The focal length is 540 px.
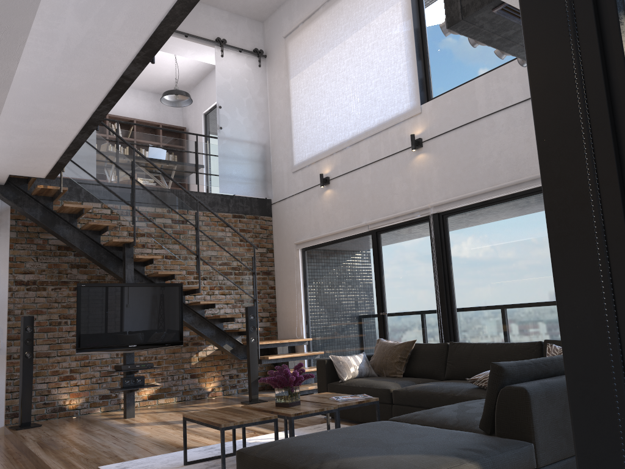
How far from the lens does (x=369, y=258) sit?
22.3 feet

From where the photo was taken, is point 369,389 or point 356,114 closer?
point 369,389

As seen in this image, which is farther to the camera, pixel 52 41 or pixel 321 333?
pixel 321 333

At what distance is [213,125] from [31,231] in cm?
490

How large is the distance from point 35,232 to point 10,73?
443cm

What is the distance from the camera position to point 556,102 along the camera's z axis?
98 cm

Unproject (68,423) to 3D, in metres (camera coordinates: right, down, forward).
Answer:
(-2.72, 2.01, 6.01)

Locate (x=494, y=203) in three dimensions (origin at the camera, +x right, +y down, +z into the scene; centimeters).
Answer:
(180, -39, 534)

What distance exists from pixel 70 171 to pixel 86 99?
88.8 inches

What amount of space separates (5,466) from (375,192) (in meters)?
4.69

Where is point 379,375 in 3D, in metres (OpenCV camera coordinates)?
(0.68, 1.34, 5.46)

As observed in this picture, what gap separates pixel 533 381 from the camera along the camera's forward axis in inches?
106

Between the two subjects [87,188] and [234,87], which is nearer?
[87,188]

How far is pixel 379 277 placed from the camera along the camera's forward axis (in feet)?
21.8

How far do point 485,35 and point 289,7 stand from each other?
6.14 metres

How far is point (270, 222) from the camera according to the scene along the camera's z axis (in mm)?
8593

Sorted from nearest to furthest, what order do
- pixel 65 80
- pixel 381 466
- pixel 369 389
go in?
1. pixel 381 466
2. pixel 65 80
3. pixel 369 389

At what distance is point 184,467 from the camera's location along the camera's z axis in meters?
3.73

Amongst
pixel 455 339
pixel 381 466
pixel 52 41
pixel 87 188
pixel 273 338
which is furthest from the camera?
pixel 273 338

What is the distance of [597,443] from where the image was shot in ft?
2.93

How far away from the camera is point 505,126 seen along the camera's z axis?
5.21 m

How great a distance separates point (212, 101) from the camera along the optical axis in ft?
34.9

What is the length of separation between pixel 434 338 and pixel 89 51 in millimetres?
4359
